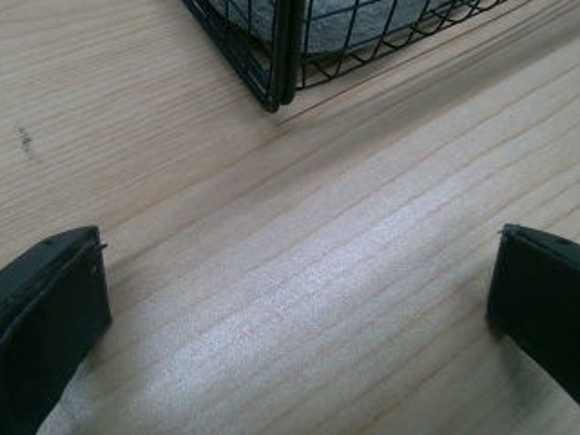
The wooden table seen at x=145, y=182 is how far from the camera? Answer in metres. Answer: Depth: 0.110 m.
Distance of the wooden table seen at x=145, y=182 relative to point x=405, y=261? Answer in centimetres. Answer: My estimate is 7.5 cm.
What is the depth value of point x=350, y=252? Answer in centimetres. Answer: It's 10.5 cm away.
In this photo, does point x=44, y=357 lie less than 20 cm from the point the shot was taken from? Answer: yes
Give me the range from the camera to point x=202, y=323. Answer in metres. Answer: 0.094 m.
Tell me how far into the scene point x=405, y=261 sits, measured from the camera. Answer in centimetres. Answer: Approximately 10.5 cm.
